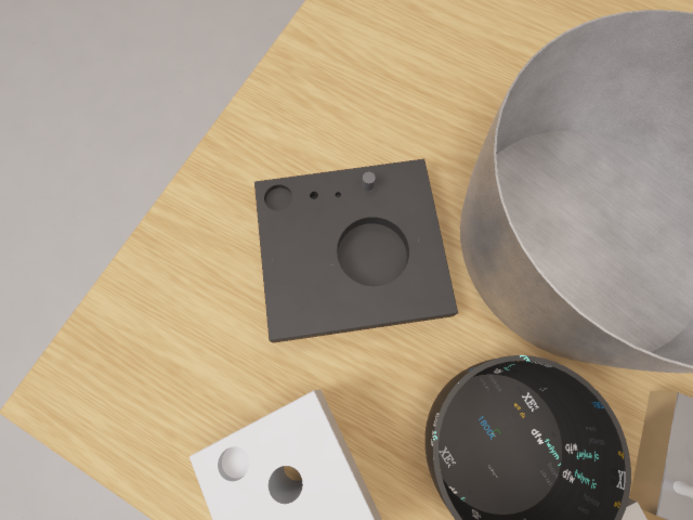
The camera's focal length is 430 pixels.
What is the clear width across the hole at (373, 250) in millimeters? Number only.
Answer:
52
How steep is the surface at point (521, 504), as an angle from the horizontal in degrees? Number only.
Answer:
1
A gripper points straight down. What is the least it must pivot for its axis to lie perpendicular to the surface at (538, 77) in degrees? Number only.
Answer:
87
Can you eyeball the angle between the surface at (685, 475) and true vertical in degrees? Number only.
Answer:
89
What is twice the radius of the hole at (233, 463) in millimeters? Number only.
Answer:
17
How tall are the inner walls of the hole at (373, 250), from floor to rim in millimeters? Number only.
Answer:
13
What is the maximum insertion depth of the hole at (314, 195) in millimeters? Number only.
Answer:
8
